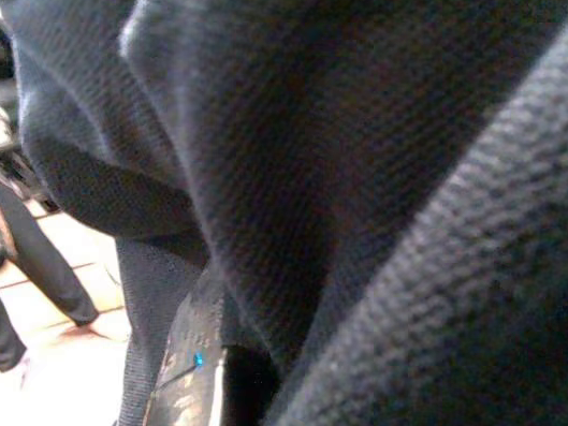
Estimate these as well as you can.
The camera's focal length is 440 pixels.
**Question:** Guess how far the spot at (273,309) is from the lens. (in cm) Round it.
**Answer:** ~6 cm.

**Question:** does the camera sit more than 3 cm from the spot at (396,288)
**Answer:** Yes.

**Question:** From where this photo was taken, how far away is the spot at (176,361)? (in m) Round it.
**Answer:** ~0.07 m.

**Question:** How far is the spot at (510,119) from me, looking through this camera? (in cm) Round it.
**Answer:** ~6 cm.

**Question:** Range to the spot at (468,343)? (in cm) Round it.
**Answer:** ~6 cm.

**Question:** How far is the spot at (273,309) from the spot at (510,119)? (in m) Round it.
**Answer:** ~0.04 m.

